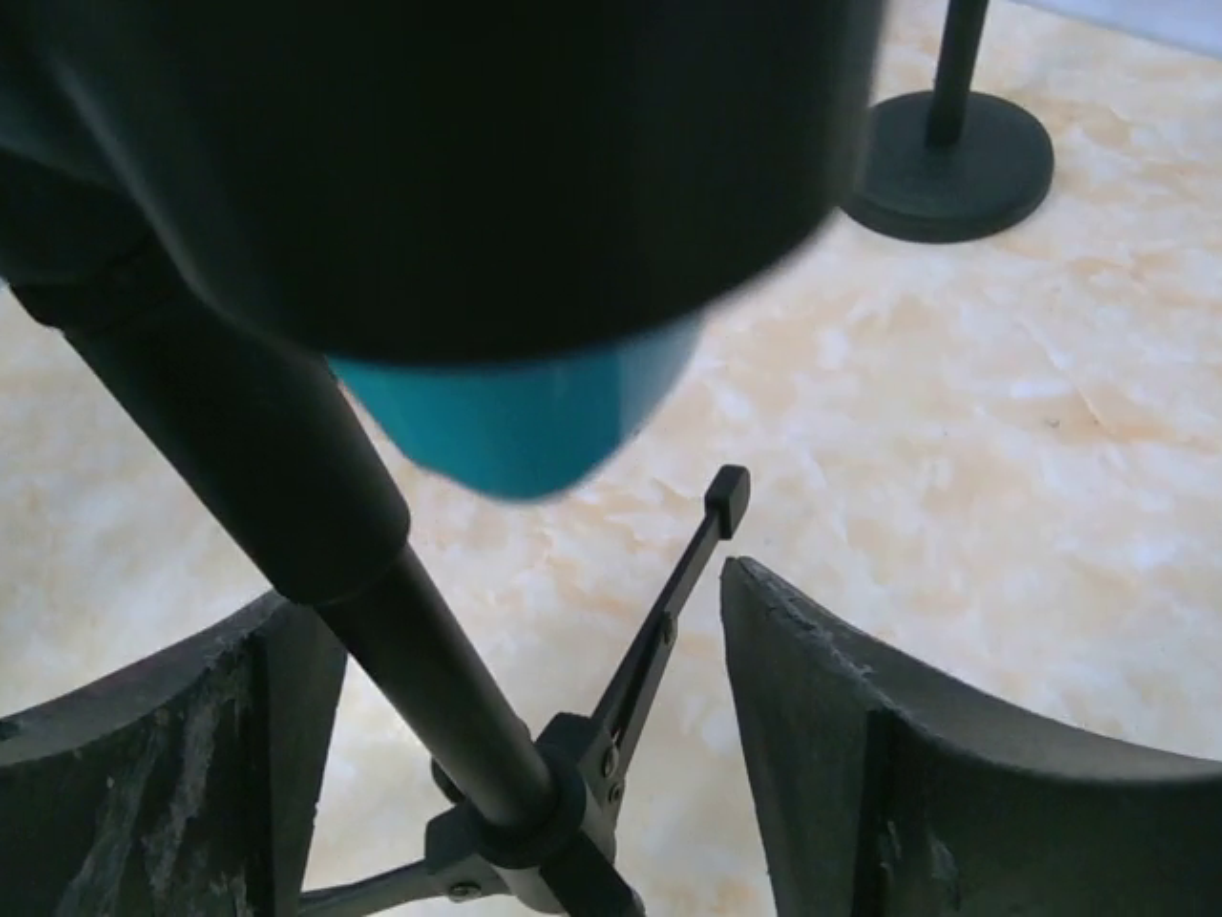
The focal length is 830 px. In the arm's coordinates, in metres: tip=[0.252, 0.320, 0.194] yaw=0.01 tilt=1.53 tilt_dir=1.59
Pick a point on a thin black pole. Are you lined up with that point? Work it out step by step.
Thin black pole: pixel (953, 81)
Going straight down, the gripper lands at: (643, 830)
Error right in the image ≈ 0.179 m
Error up in the image ≈ 0.311 m
Image right, in the arm's axes = (cos(yaw), sin(yaw)) = (cos(0.01), sin(0.01)) = (1.000, 0.010)
Image up, in the arm's axes = (-sin(yaw), cos(yaw)) = (-0.010, 1.000)
Move = error right × image right + error up × image up = 0.179 × (1.000, 0.010) + 0.311 × (-0.010, 1.000) = (0.176, 0.313) m
New position = tip + move = (0.252, 0.320) + (0.176, 0.313) = (0.428, 0.633) m
Length of the move = √(0.176² + 0.313²) = 0.359 m
Lined up (within 0.02 m)? 0.359 ≥ 0.02, so no
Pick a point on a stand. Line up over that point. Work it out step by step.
Stand: pixel (959, 148)
Going straight down, the gripper lands at: (643, 830)
Error right in the image ≈ 0.188 m
Error up in the image ≈ 0.311 m
Image right, in the arm's axes = (cos(yaw), sin(yaw)) = (cos(0.01), sin(0.01)) = (1.000, 0.010)
Image up, in the arm's axes = (-sin(yaw), cos(yaw)) = (-0.010, 1.000)
Move = error right × image right + error up × image up = 0.188 × (1.000, 0.010) + 0.311 × (-0.010, 1.000) = (0.185, 0.313) m
New position = tip + move = (0.252, 0.320) + (0.185, 0.313) = (0.437, 0.633) m
Length of the move = √(0.185² + 0.313²) = 0.364 m
Lined up before moving (within 0.02 m)? 0.364 ≥ 0.02, so no
